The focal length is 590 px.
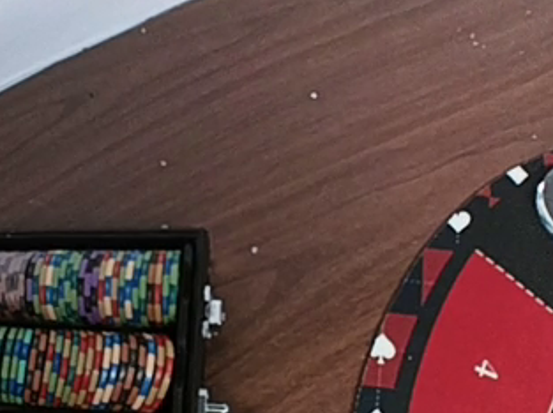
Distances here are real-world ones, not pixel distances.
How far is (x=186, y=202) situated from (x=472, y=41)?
0.825ft

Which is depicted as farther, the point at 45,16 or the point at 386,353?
the point at 45,16

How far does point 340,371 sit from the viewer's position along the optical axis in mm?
301

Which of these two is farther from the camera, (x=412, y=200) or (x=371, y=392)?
(x=412, y=200)

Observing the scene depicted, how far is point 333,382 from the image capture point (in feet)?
0.98

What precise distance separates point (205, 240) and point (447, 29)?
267 mm

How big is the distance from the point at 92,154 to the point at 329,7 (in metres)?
0.21

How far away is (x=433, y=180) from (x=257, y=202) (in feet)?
0.36

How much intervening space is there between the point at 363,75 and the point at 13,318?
0.28m

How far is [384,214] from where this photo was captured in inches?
13.80

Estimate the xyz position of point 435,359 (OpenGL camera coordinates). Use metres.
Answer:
(0.085, -0.080, -0.302)

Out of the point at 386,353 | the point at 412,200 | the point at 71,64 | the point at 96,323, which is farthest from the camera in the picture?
the point at 71,64

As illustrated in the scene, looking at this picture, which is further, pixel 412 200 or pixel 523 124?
pixel 523 124

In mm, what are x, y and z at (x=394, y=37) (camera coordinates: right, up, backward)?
(89, 127, -431)

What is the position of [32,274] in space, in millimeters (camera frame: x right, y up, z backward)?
(-122, -33, -280)

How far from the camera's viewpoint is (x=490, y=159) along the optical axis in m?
0.37

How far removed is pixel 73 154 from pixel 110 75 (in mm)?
73

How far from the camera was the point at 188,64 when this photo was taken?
0.41 m

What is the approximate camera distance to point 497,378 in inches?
11.65

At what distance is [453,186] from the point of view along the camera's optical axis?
0.36 m

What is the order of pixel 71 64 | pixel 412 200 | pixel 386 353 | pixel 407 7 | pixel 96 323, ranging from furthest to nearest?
pixel 407 7, pixel 71 64, pixel 412 200, pixel 386 353, pixel 96 323

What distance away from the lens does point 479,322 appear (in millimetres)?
313

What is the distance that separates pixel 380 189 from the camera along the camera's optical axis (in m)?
0.36
